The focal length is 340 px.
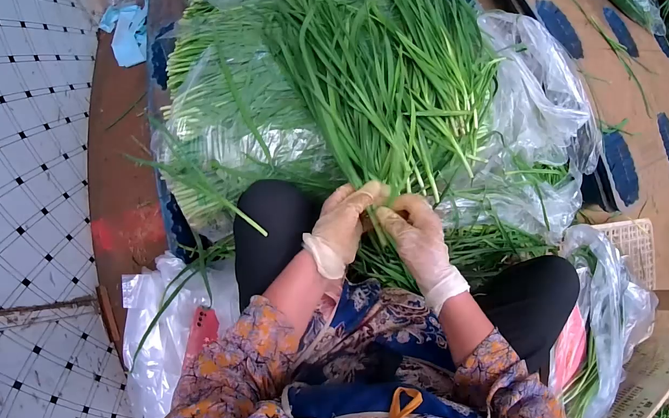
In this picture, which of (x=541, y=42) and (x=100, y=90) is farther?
(x=100, y=90)

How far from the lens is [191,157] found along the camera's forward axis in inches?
19.19

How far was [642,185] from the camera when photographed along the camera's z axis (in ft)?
2.25

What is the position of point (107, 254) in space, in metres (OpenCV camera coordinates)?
(-0.660, 0.136, 0.798)

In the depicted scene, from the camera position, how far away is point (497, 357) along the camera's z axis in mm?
320

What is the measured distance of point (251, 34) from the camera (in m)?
0.51

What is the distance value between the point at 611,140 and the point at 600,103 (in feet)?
0.41

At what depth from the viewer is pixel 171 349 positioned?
57.5cm

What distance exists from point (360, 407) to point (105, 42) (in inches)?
50.05

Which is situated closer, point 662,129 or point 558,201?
point 558,201

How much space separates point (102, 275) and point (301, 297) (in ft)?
2.54

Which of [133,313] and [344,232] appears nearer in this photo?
[344,232]

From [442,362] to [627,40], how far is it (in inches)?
52.16

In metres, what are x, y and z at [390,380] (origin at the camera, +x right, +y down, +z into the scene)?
(0.064, 0.210, 0.367)

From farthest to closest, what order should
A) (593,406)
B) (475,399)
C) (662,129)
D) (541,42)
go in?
(662,129) → (541,42) → (593,406) → (475,399)

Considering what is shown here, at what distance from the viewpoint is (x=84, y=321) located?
0.67 metres

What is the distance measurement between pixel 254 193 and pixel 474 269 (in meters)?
0.56

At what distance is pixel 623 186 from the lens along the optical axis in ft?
2.51

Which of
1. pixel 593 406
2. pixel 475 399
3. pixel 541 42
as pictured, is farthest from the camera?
pixel 541 42

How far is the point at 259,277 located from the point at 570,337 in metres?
0.62

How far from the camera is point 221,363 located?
1.060ft

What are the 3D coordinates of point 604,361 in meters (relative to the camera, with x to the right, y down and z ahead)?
(0.524, 0.317, 0.451)

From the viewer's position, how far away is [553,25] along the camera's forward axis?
80.2 centimetres
